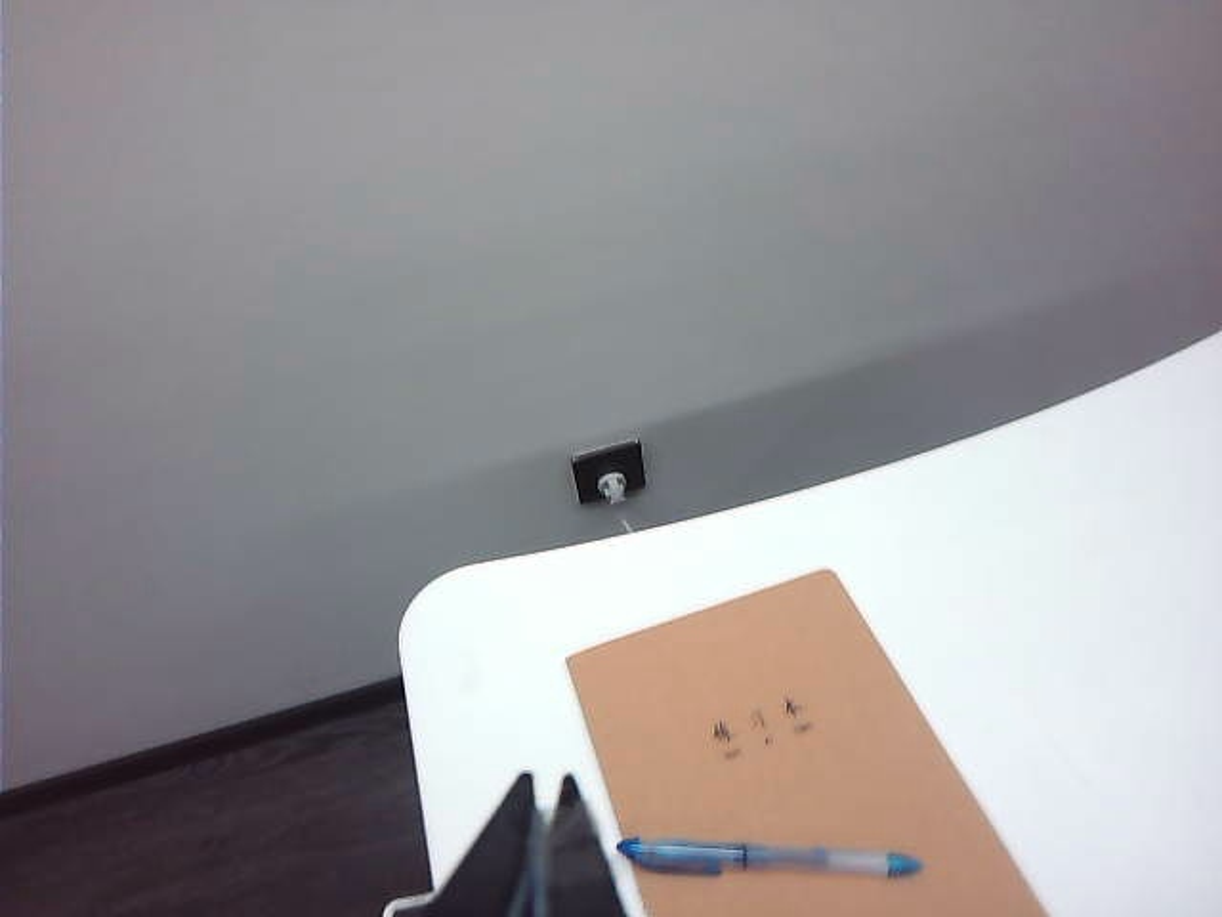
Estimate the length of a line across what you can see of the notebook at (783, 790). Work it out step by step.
Actual size ≈ 16.9 cm
Opposite edges: (645, 837), (937, 740)
Apparent size = √((937 - 645)² + (837 - 740)²) = 308 px
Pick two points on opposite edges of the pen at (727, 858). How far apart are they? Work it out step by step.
Actual size ≈ 14.9 cm
Opposite edges: (621, 853), (918, 869)
Apparent size = √((918 - 621)² + (869 - 853)²) = 297 px
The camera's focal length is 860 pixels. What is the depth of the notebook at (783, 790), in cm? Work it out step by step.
Depth = focal length · actual size / apparent size = 860 · 16.9 / 308 = 47.2 cm
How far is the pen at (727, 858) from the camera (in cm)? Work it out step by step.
Depth = focal length · actual size / apparent size = 860 · 14.9 / 297 = 43.1 cm
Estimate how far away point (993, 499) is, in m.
0.590
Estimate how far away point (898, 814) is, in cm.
45.6
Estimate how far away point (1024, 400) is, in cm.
118.7
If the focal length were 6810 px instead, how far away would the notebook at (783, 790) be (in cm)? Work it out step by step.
Depth = focal length · actual size / apparent size = 6810 · 16.9 / 308 = 373.7 cm
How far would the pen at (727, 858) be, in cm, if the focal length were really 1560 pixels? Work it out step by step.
Depth = focal length · actual size / apparent size = 1560 · 14.9 / 297 = 78.3 cm
